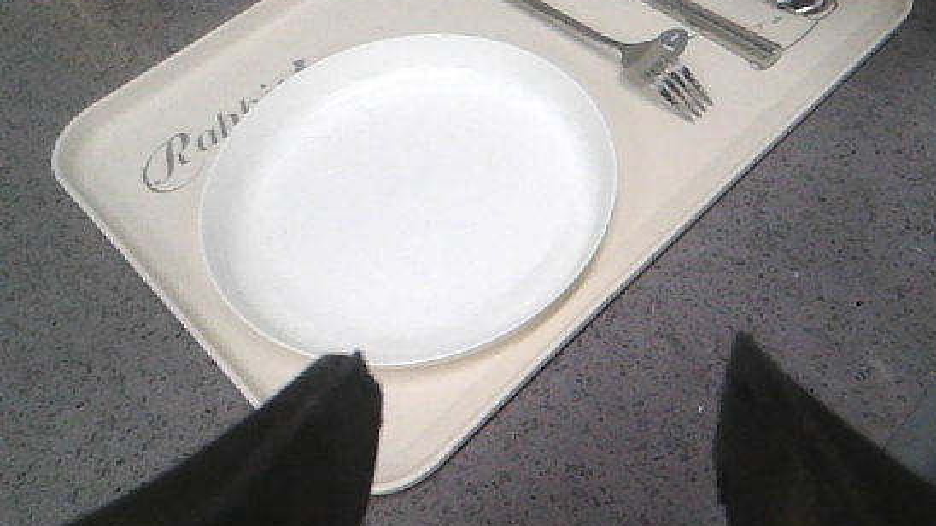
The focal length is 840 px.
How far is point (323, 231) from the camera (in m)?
0.377
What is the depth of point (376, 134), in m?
0.409
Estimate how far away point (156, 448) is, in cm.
32.8
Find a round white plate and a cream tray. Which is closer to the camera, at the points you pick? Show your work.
Round white plate: at (407, 198), depth: about 38.4 cm
Cream tray: at (429, 434), depth: about 32.0 cm
Comparison: 32.0 < 38.4
Answer: cream tray
